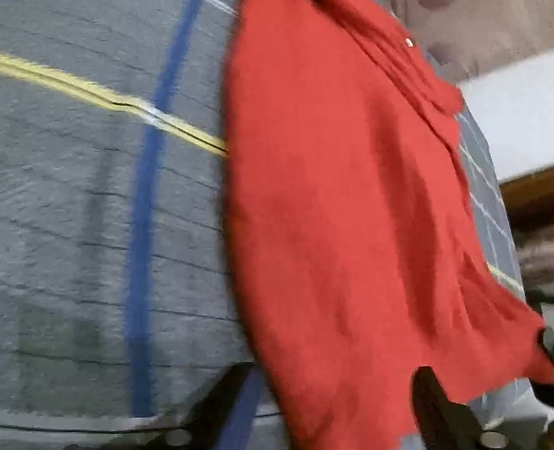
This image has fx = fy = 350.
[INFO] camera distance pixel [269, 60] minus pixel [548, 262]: -99 cm
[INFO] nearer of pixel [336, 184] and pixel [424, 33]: pixel [336, 184]
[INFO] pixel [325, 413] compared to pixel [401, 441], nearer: pixel [325, 413]
